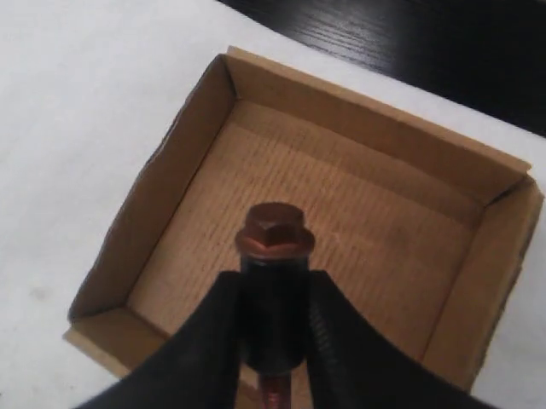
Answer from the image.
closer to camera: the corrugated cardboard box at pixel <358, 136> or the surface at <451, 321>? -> The surface at <451, 321> is closest.
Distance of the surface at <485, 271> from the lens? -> Looks like 18.2 cm.
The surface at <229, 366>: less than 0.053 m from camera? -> no
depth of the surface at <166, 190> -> The depth is 22.0 cm.
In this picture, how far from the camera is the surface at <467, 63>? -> The camera is 23.0 cm from the surface at <467, 63>.
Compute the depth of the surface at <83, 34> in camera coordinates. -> Approximately 26.9 cm.
